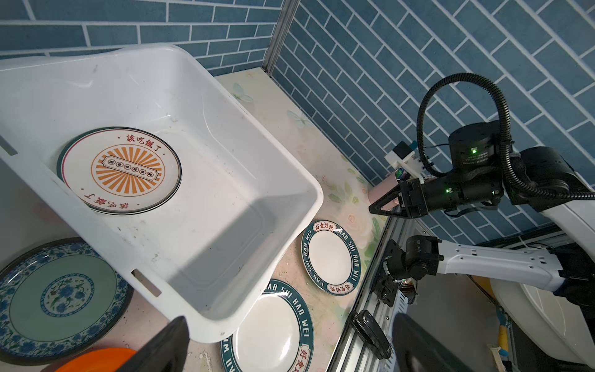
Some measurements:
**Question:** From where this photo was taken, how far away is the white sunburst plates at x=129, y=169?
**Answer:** 386 mm

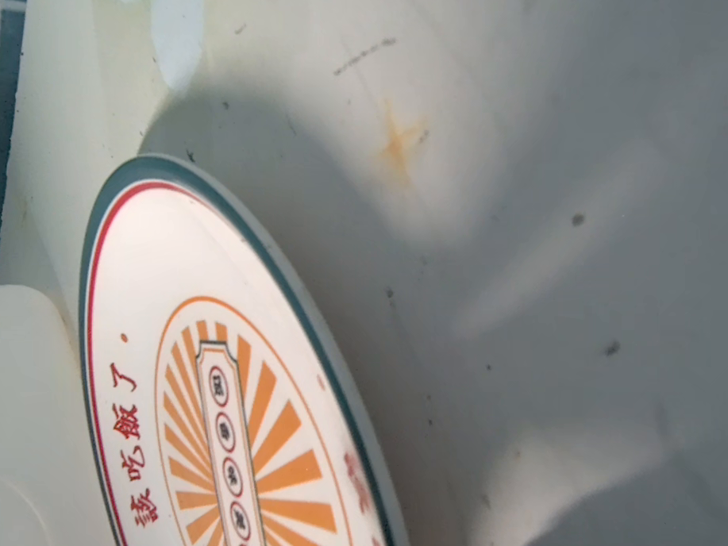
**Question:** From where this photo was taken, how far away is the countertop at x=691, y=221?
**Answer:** 64 mm

